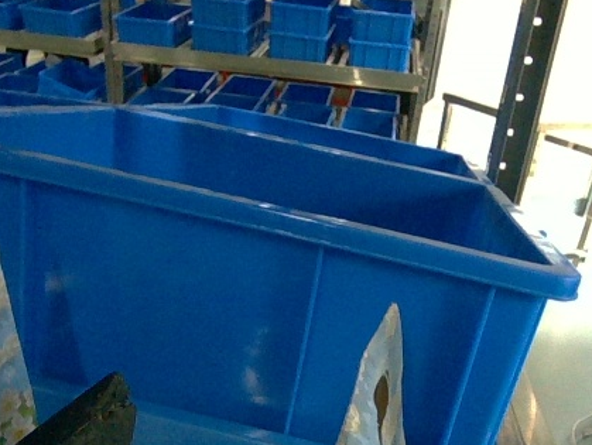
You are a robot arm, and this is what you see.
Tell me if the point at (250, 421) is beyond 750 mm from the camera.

No

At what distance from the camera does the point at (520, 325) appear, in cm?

Roughly 31 cm

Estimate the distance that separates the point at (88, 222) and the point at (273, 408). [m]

Roughly 0.16 m

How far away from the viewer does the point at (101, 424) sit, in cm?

Roughly 8 cm

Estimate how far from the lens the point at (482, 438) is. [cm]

Roughly 34 cm

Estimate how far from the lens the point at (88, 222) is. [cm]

Roughly 34 cm

